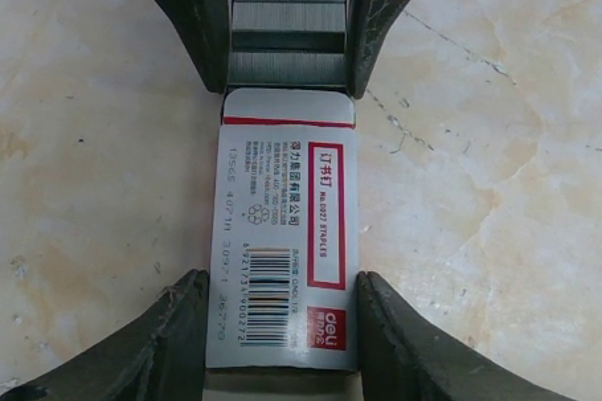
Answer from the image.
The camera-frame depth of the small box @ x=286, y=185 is 15.2 centimetres.
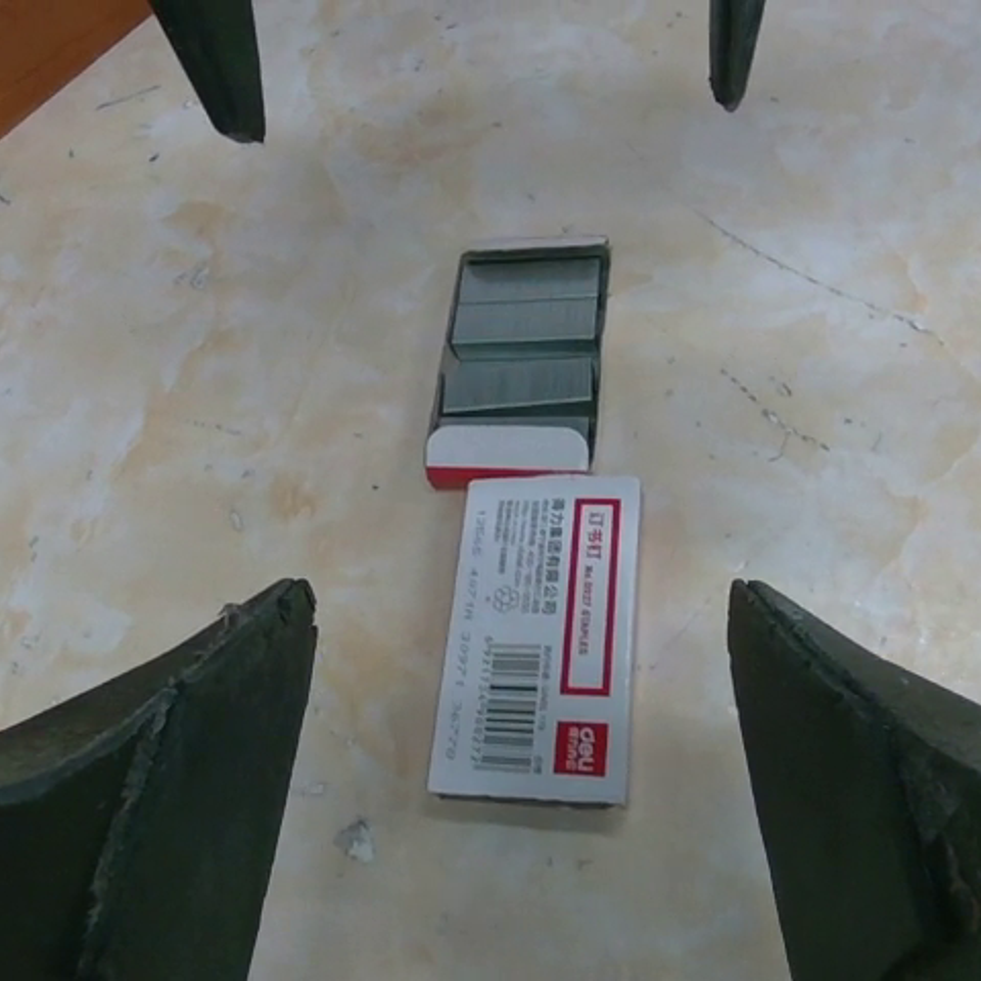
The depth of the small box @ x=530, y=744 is 16.9 centimetres.
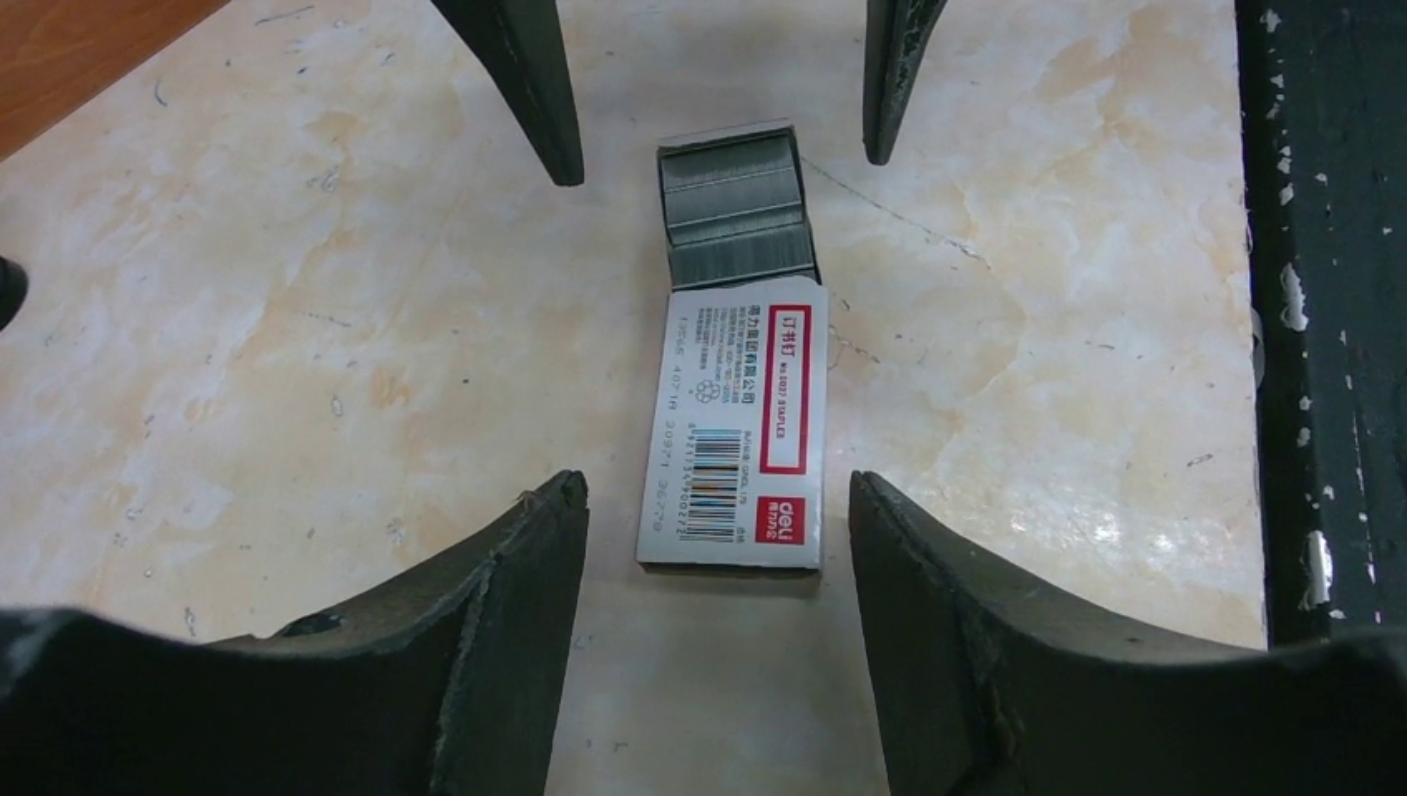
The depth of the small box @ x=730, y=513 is 14.9 centimetres.
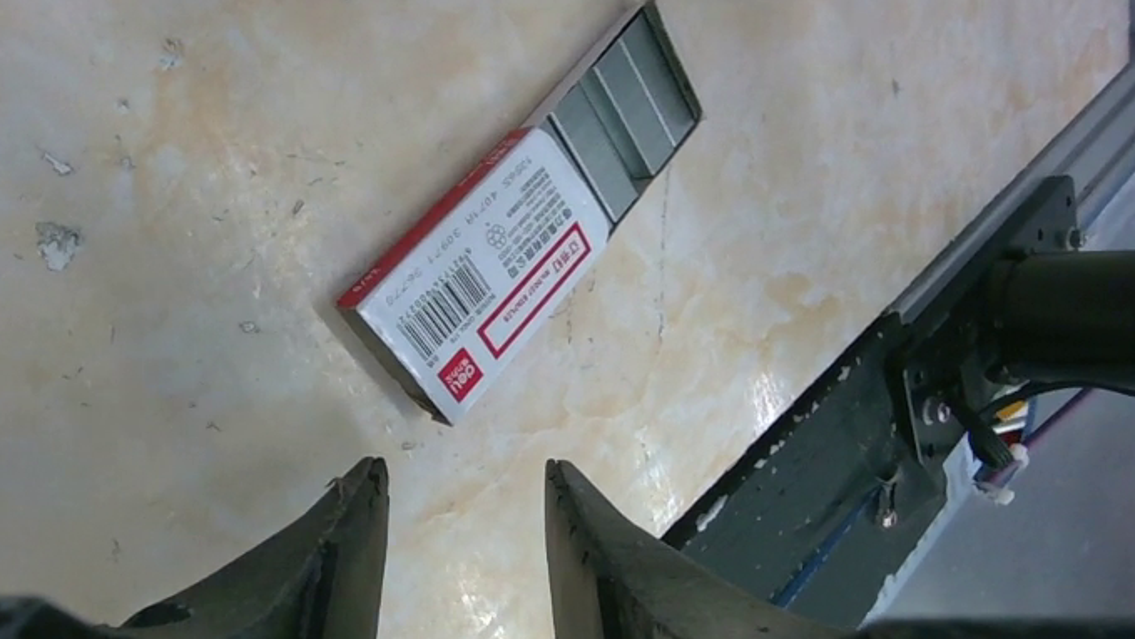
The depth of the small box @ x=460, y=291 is 17.1 centimetres.
